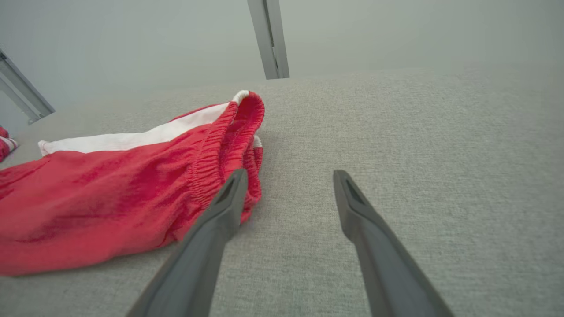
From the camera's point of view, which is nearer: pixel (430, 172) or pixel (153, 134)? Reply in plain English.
Between pixel (430, 172) and pixel (153, 134), the one more in the foreground is pixel (430, 172).
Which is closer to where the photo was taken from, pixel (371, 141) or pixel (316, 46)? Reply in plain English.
Depth-wise, of pixel (371, 141) and pixel (316, 46), the nearer is pixel (371, 141).
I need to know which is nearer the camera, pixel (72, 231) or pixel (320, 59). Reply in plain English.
Between pixel (72, 231) and pixel (320, 59), the one more in the foreground is pixel (72, 231).
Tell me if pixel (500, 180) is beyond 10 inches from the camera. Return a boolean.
false
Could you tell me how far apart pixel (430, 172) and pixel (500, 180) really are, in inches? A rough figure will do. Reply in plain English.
The estimated distance from pixel (500, 180) to pixel (430, 172) is 2 inches.
